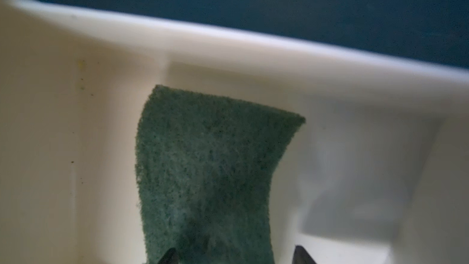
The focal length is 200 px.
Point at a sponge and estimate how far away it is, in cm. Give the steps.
Pixel: (208, 181)
Edge pixels: (139, 202), (269, 224)
Size in pixels = sqrt((269 - 139)^2 + (224 - 202)^2) = 132 px
True size: about 6.6 cm
Depth = focal length * true size / size in pixels = 200 * 6.6 / 132 = 10.0 cm
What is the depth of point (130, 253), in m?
0.140
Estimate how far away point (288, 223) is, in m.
0.122
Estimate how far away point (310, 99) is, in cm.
10.8
